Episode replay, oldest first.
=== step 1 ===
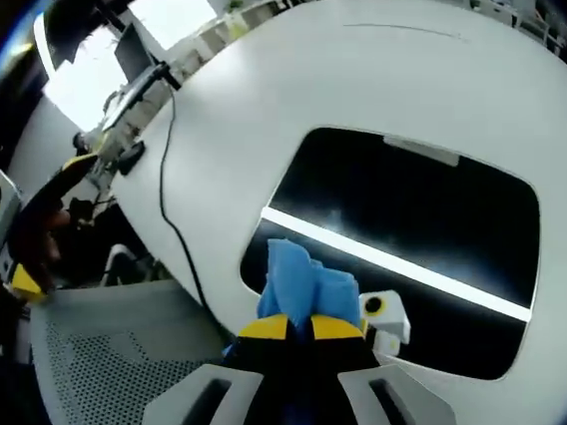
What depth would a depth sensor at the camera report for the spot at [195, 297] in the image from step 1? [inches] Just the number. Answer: 6.8
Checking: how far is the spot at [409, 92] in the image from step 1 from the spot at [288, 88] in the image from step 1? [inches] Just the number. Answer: 6.1
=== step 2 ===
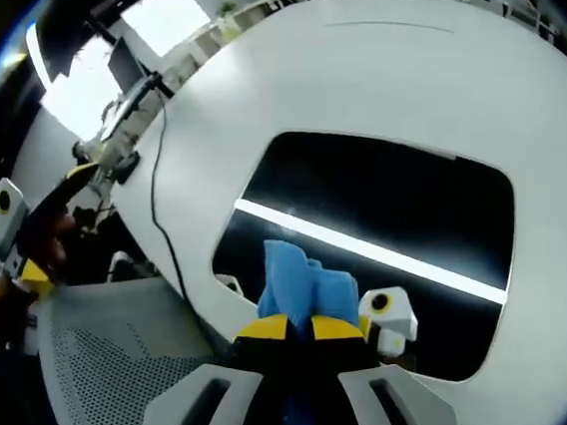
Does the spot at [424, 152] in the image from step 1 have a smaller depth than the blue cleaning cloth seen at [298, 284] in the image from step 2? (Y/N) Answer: N
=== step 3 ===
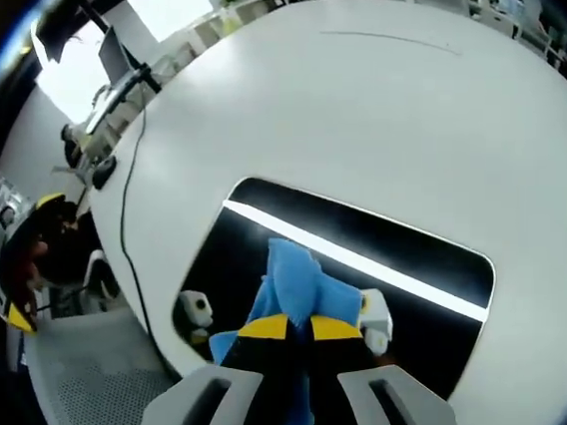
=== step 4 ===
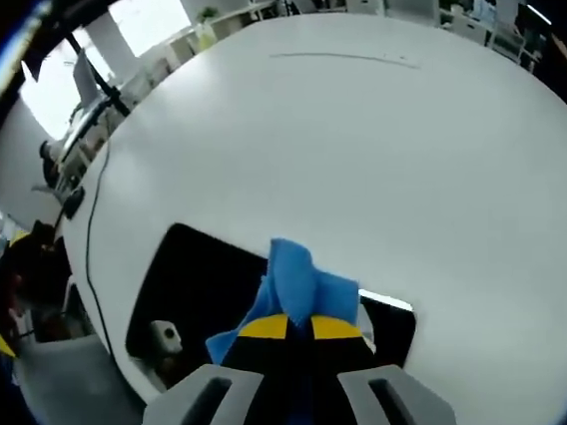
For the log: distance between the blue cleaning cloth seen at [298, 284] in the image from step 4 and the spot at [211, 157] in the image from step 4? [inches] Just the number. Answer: 7.2
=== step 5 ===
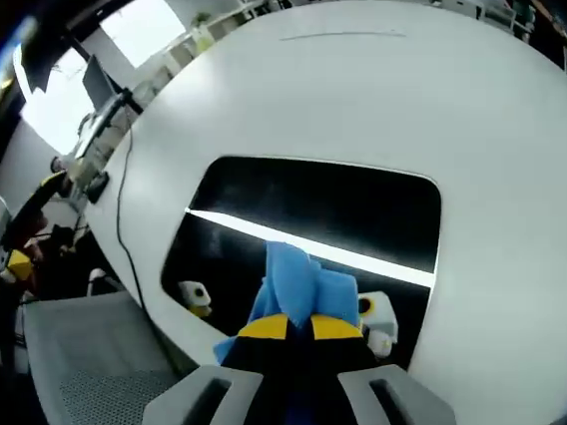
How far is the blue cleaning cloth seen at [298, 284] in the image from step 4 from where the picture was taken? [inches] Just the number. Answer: 4.3
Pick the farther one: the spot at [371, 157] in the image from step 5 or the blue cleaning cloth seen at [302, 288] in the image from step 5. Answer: spot at [371, 157] in the image from step 5
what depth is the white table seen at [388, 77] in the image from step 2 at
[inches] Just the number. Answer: 7.4
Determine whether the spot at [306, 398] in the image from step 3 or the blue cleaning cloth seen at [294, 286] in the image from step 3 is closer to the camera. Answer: spot at [306, 398] in the image from step 3
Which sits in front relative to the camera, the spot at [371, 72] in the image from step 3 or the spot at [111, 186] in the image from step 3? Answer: spot at [371, 72] in the image from step 3
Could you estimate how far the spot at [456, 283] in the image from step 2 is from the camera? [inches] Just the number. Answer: 3.6
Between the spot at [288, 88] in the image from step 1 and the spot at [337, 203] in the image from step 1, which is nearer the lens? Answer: spot at [337, 203] in the image from step 1
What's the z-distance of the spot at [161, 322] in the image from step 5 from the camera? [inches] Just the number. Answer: 6.6
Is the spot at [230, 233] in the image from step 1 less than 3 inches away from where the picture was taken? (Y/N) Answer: N
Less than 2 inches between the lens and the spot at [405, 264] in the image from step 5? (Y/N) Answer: N
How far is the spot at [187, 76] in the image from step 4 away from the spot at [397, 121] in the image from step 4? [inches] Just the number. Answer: 22.1
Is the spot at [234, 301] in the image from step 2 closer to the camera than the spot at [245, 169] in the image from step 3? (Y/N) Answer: Y
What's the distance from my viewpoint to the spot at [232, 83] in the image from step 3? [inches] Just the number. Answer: 12.2
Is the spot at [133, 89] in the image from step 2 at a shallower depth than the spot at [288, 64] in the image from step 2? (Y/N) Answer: N
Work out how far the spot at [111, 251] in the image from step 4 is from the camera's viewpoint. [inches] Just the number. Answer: 8.4
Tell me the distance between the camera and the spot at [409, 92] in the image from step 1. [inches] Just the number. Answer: 6.8
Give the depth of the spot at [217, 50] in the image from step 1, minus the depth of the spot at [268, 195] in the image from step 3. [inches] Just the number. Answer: 125.5
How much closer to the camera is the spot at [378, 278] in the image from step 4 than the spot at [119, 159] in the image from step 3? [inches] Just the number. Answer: 10.0
